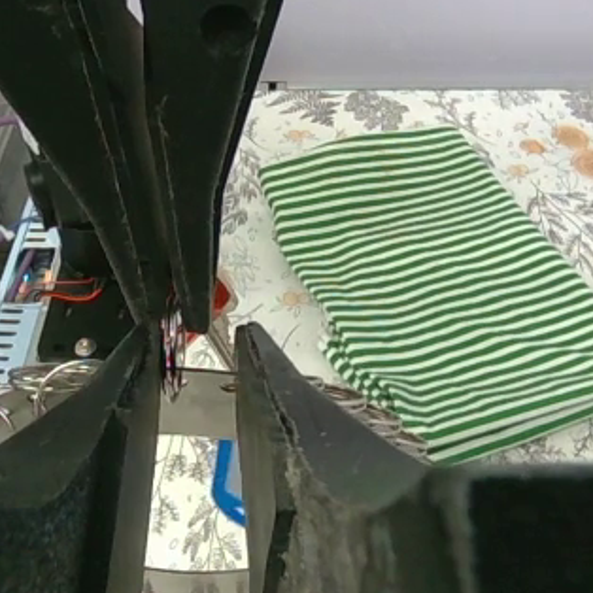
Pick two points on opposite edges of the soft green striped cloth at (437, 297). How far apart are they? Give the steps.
Actual span ≈ 27.3 cm
Edges: (312, 153), (552, 429)
Apparent span = sqrt((552 - 312)^2 + (429 - 153)^2) = 366 px
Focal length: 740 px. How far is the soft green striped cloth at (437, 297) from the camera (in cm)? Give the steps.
Distance from the camera = focal length * actual span / apparent span = 740 * 27.3 / 366 = 55.2 cm
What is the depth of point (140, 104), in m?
0.12
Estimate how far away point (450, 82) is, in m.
0.80
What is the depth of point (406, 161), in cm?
61.9
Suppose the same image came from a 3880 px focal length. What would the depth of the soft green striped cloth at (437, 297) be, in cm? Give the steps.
Distance from the camera = focal length * actual span / apparent span = 3880 * 27.3 / 366 = 289.4 cm
